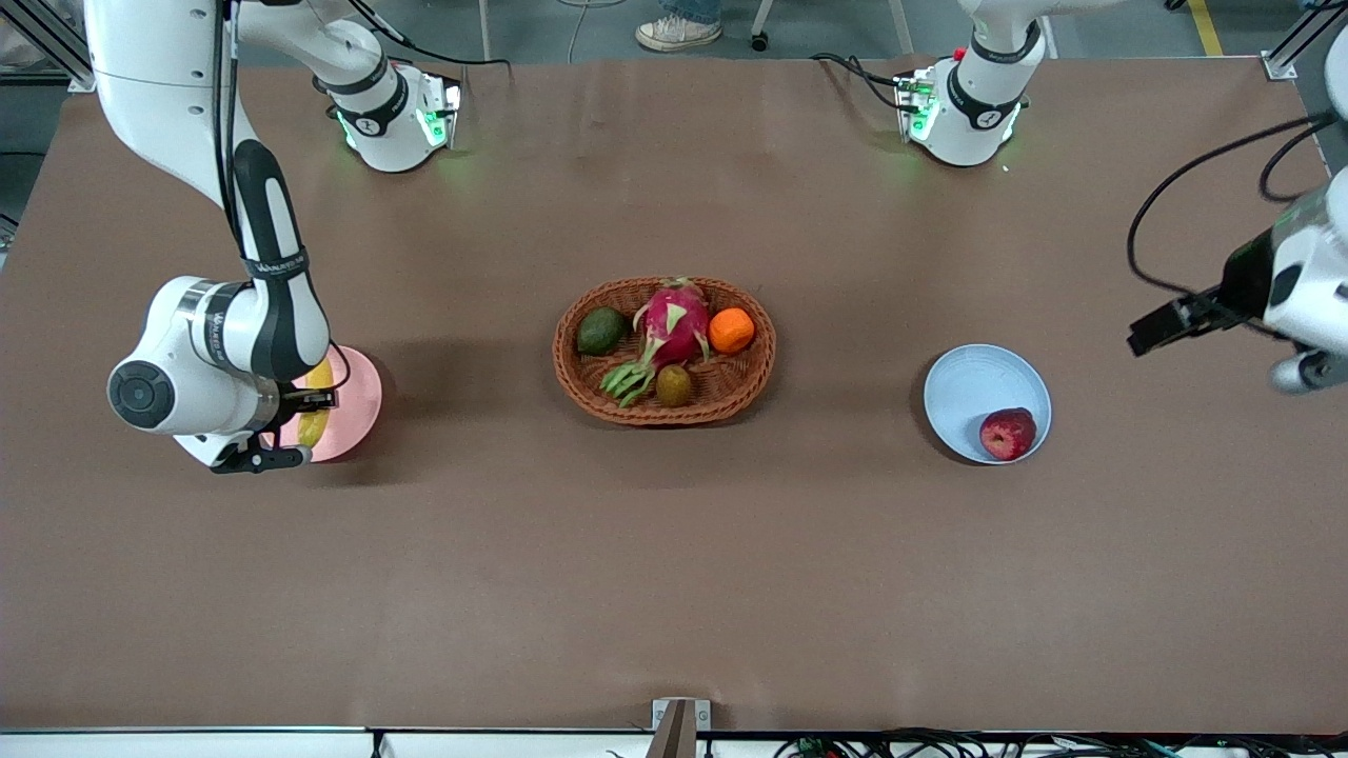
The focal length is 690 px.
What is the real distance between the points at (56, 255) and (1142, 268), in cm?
190.3
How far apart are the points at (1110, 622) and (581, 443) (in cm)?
81.9
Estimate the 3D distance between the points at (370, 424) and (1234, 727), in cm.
132.1
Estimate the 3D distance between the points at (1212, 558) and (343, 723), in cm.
127.1
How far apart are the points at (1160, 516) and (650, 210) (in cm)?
94.9
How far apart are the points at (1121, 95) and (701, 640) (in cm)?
127.6
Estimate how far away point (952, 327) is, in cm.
116.4
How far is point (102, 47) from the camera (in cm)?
59.7
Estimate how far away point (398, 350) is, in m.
1.165
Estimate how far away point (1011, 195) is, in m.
1.251
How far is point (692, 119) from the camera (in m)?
1.308
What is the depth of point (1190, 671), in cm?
97.2
